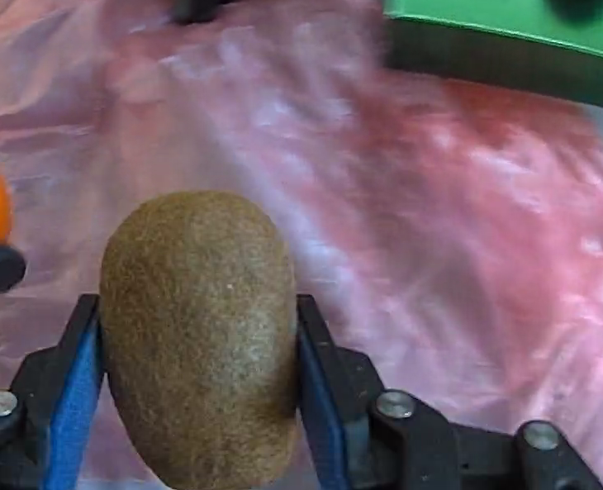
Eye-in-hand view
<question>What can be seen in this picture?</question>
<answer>There is a brown kiwi between black and blue gripper jaws, a shiny pinkish-red plastic-like surface, part of a green object, part of an orange object, and some dark pieces at the edges.</answer>
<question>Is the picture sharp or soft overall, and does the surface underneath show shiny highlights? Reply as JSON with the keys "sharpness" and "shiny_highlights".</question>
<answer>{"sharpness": "soft", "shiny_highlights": true}</answer>
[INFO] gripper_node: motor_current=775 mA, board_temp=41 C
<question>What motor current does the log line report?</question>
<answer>The log line reports a motor current of 775 mA.</answer>
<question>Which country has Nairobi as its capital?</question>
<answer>Kenya</answer>
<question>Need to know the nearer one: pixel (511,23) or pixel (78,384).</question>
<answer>pixel (78,384)</answer>
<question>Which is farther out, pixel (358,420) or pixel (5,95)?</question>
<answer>pixel (5,95)</answer>
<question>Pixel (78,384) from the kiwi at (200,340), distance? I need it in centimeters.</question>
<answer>2.4</answer>
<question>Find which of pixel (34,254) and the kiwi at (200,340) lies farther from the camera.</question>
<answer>pixel (34,254)</answer>
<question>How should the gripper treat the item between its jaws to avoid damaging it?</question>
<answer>Hold it with a gentle, steady squeeze, since fruit can bruise under too much pressure.</answer>
